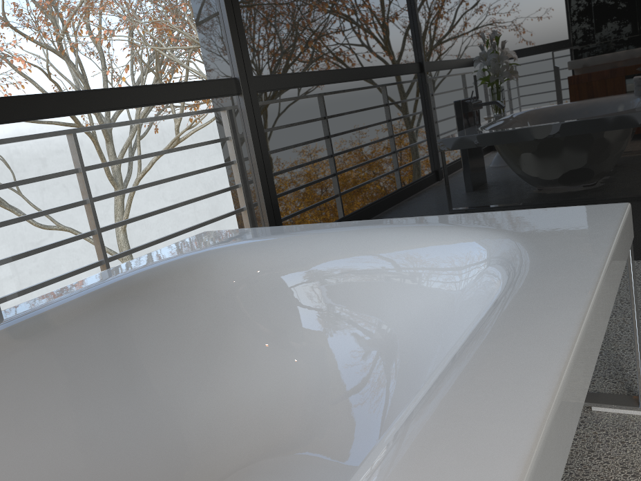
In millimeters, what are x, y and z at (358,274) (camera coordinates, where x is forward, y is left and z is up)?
(1617, -101, -90)

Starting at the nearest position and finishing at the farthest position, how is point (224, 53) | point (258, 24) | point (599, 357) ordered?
point (599, 357)
point (258, 24)
point (224, 53)

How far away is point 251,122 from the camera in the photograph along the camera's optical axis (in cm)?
329

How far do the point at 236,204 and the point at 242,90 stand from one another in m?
4.02

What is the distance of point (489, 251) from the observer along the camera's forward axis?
1.32 metres

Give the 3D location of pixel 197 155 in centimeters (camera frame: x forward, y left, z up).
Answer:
(479, 96, 66)

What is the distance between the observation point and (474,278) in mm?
1334

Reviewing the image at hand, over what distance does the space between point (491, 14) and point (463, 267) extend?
5.27ft

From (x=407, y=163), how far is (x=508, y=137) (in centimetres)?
49

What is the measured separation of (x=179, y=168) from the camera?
470cm

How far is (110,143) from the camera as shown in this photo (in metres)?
17.2

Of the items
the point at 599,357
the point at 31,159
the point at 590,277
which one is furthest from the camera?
the point at 31,159

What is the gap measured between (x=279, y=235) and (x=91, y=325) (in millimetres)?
580

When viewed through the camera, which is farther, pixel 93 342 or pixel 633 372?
pixel 633 372

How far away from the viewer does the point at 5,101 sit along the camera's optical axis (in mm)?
2142

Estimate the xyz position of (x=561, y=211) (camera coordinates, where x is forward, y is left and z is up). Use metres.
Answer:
(1.46, -0.57, 0.07)

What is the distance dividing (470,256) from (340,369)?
48cm

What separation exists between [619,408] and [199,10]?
22.7 ft

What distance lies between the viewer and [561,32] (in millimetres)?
2449

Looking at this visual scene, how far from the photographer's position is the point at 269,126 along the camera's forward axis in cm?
329

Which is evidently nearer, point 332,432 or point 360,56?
point 332,432

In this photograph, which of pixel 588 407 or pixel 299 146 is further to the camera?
pixel 299 146

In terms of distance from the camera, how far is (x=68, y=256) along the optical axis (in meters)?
3.80
